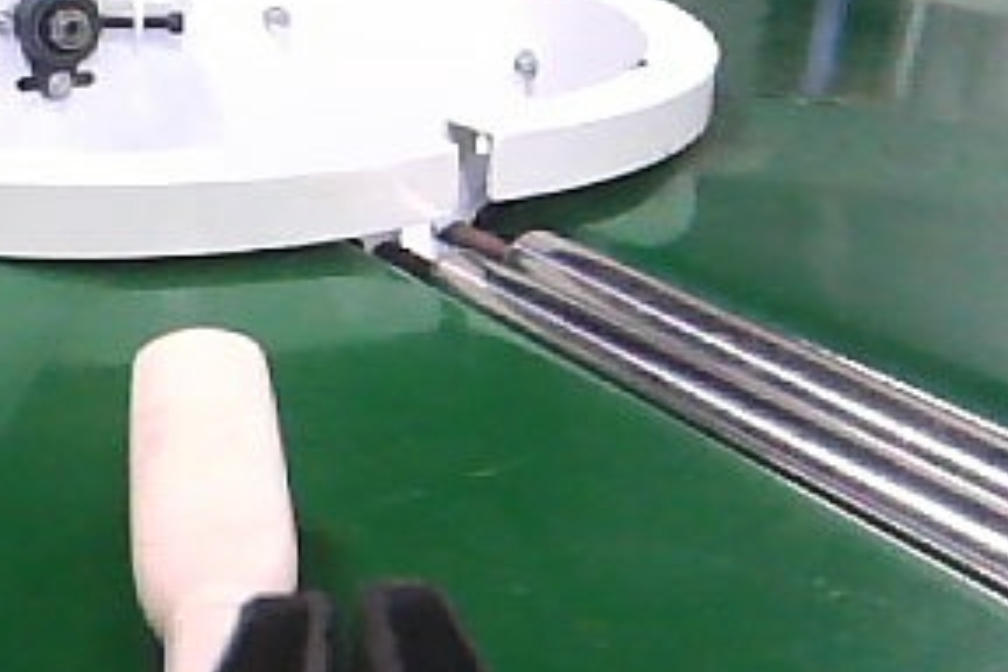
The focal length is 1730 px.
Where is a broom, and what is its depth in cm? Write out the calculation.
Pixel: (208, 481)
Edge pixels: (129, 546), (295, 523)
Size in pixels = √((295 - 129)² + (546 - 523)²) = 168 px
True size ≈ 3.9 cm
Depth = focal length · true size / size in pixels = 1730 · 3.9 / 168 = 40.2 cm
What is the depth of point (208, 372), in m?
0.470
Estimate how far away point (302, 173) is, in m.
0.705
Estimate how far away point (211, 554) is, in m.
0.380
